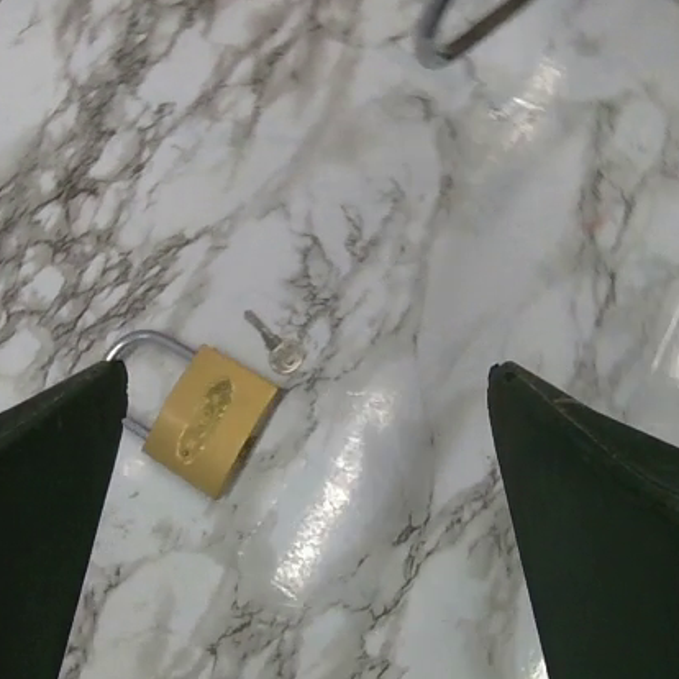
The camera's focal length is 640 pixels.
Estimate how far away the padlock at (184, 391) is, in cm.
34.1
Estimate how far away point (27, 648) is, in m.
0.10
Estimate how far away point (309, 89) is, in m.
0.39
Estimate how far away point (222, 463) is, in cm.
33.1
